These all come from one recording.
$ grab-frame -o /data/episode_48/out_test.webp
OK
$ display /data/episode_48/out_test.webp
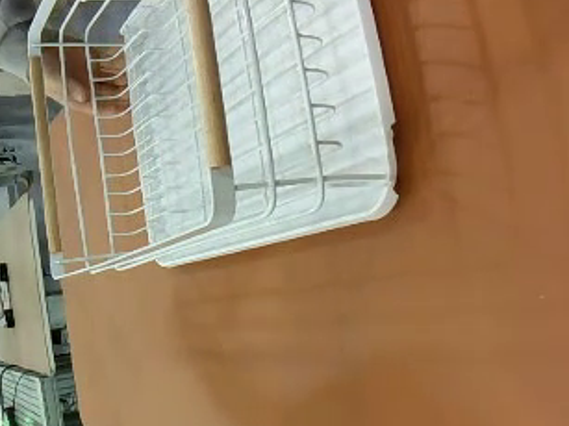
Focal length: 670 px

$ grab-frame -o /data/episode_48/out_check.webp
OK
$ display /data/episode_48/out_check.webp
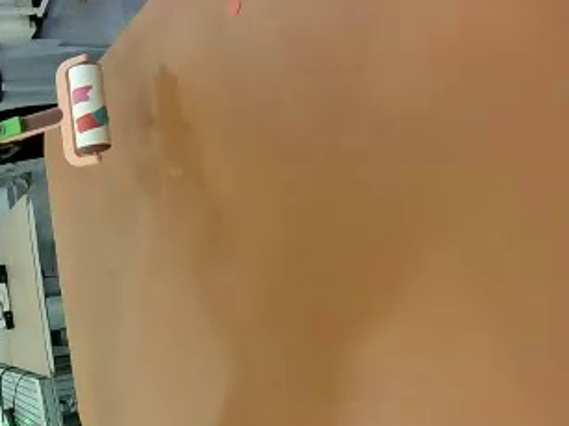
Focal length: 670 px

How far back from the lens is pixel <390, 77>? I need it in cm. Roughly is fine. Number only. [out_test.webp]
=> 47
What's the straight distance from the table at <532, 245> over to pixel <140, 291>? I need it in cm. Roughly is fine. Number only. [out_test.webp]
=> 66
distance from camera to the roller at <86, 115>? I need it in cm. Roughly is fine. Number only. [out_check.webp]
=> 78
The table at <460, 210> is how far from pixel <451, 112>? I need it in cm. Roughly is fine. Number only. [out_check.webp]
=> 6
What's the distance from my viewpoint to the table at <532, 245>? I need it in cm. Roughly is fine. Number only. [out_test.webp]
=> 38
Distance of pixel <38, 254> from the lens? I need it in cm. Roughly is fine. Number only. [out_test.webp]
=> 182
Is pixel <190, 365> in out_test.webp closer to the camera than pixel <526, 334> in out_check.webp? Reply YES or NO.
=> NO
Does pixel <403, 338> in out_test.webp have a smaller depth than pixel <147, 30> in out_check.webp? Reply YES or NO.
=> YES
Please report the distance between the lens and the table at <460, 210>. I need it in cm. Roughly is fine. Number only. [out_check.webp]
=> 42
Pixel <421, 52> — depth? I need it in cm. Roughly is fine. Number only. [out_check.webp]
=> 44
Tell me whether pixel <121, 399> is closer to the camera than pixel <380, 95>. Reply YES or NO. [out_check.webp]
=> NO
